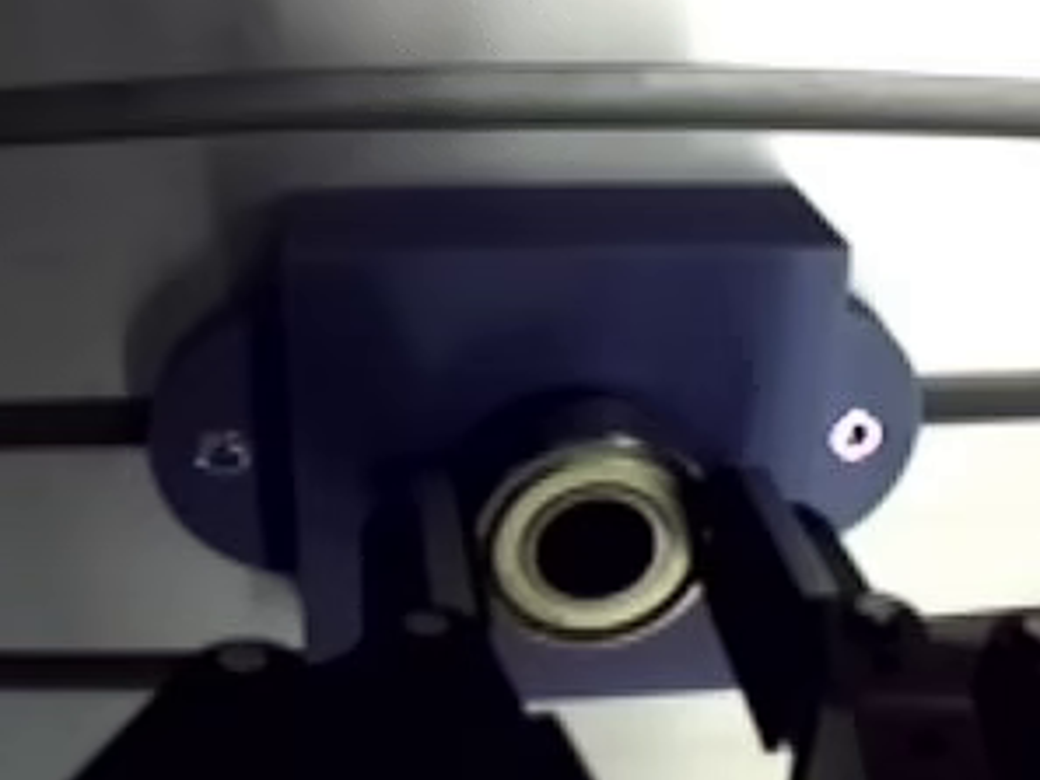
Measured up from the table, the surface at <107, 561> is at 0.00 m.
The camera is 0.18 m above the table.
